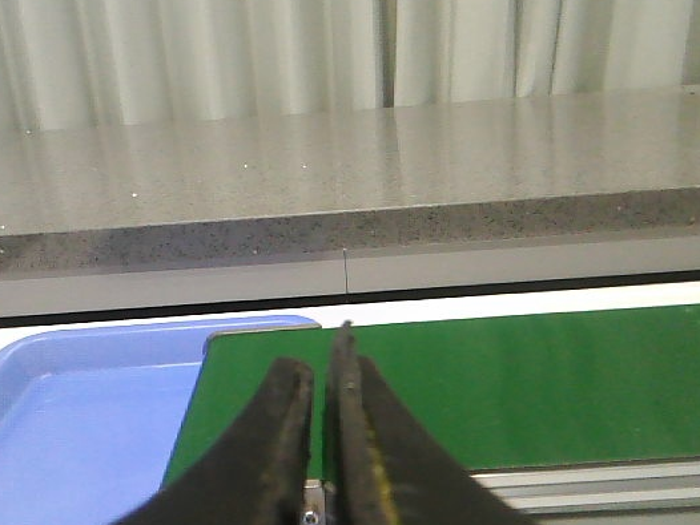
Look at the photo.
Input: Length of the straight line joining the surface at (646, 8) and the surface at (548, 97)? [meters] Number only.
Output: 0.217
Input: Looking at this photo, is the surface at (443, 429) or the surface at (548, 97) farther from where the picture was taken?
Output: surface at (548, 97)
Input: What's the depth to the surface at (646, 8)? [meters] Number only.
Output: 1.126
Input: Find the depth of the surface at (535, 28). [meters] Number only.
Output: 1.111
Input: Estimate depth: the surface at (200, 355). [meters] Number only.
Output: 0.531
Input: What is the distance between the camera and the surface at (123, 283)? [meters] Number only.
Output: 0.616
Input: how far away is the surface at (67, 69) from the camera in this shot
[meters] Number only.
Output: 1.077
